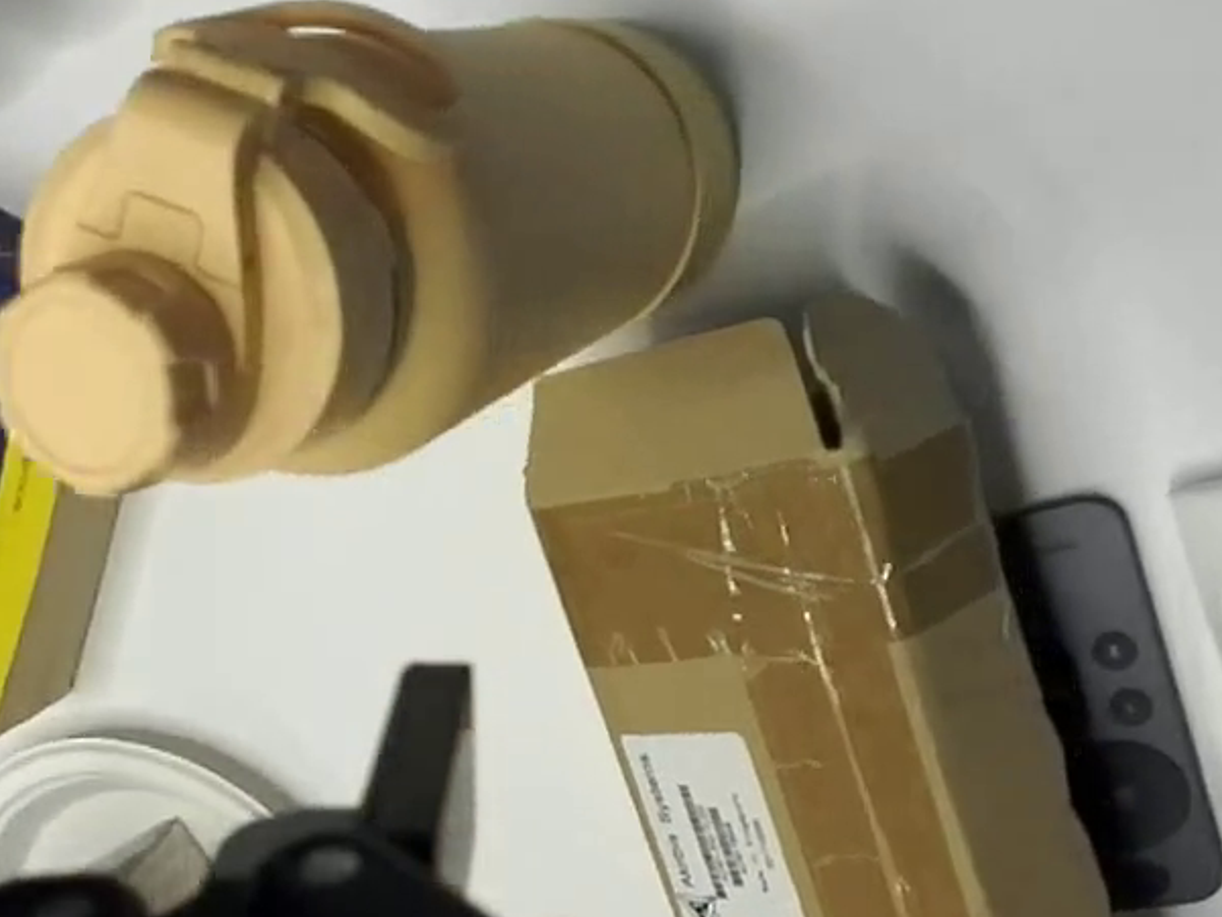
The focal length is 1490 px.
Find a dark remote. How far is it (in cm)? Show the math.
Pixel: (1066, 539)
Endpoints: (1053, 502), (1172, 904)
Size in the image = sqrt((1172 - 1053)^2 + (904 - 502)^2) = 419 px
Physical size: about 14.0 cm
Depth = focal length * physical size / size in the image = 1490 * 14.0 / 419 = 49.8 cm
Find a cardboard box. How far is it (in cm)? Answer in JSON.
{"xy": [759, 509], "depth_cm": 41.5}
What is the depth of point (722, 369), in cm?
42.2
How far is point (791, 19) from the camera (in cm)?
44.5
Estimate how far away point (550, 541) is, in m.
0.473
